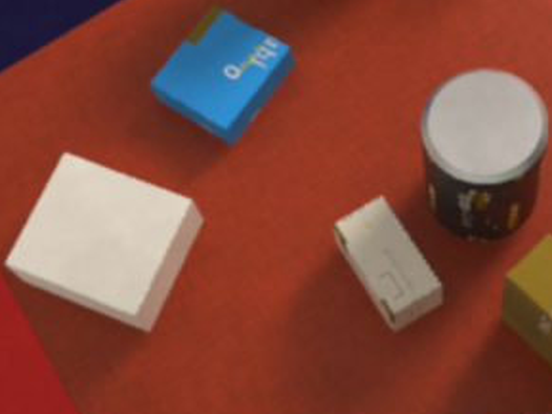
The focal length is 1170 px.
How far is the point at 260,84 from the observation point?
798mm

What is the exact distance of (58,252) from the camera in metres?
0.760

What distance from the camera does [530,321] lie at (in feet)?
2.267

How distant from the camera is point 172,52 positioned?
847mm

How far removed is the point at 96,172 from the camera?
0.777 meters

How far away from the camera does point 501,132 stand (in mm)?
670

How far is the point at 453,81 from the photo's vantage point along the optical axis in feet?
2.249

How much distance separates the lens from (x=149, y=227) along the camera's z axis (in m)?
0.757

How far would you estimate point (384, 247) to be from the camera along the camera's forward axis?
0.729 m
